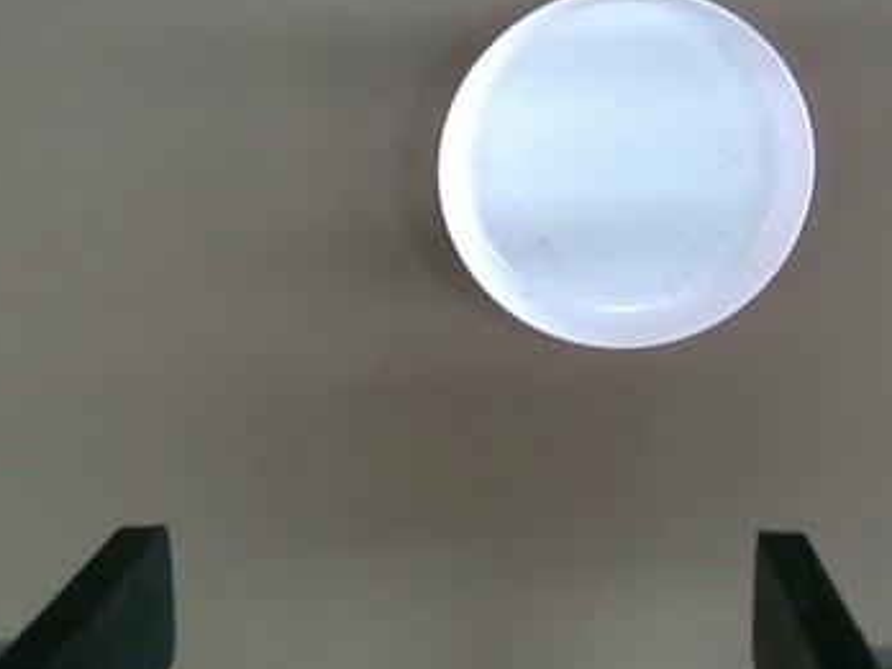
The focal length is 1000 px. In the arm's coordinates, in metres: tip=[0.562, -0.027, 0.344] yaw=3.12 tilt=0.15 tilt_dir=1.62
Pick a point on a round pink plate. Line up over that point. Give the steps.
Round pink plate: at (626, 165)
Going straight down, the gripper lands at: (502, 132)
Offset right in the image ~ 0.062 m
Offset up in the image ~ -0.018 m
Image right, in the arm's axes = (cos(yaw), sin(yaw)) = (cos(3.12), sin(3.12)) = (-1.000, 0.022)
Image up, in the arm's axes = (-sin(yaw), cos(yaw)) = (-0.022, -1.000)
Move = offset right * image right + offset up * image up = 0.062 * (-1.000, 0.022) + (-0.018) * (-0.022, -1.000) = (-0.062, 0.019) m
Target = tip + move = (0.562, -0.027) + (-0.062, 0.019) = (0.500, -0.008) m
Distance to move = sqrt((-0.062)**2 + 0.019**2) = 0.065 m
Already lined up (within 0.02 m)? 0.065 >= 0.02, so no
